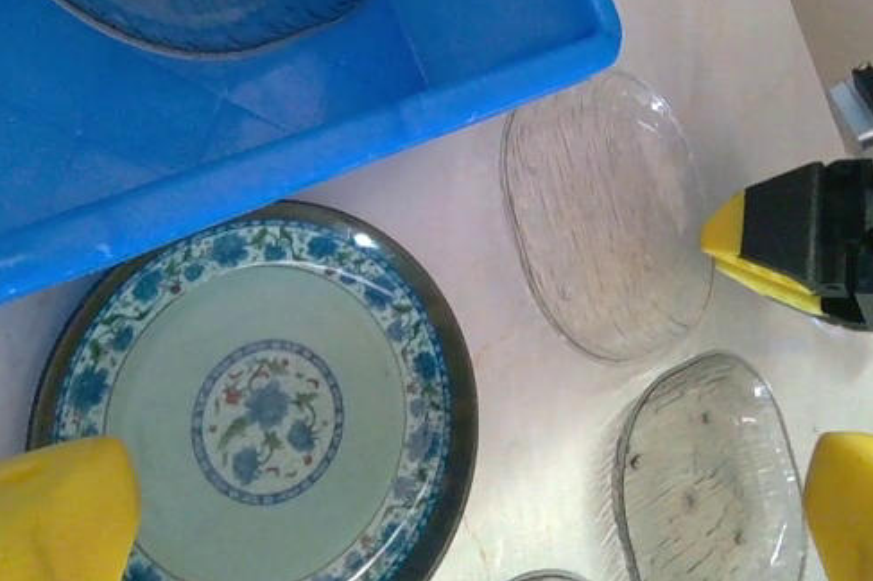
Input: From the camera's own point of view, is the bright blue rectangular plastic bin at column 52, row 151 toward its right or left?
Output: Left
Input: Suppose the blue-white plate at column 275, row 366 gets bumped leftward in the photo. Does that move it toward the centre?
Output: No
